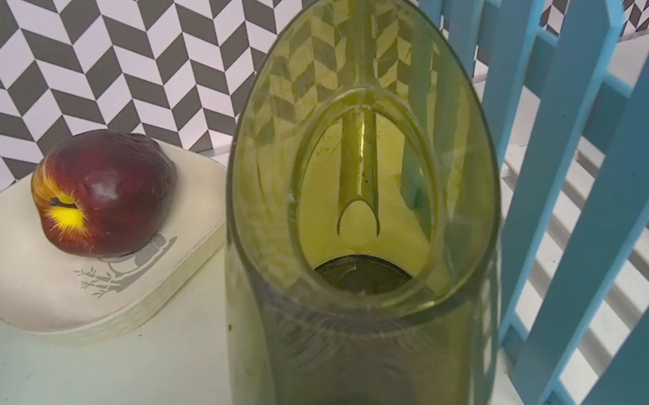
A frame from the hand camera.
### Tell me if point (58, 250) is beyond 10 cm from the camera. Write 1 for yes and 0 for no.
1

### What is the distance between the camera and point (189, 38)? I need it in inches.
About 13.6 in from the camera.

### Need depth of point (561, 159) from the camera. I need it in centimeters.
I'd estimate 14.8 cm.

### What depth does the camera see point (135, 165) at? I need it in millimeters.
263 mm from the camera.

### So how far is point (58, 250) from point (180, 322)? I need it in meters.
About 0.104 m.

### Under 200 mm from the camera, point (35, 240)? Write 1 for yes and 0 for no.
0

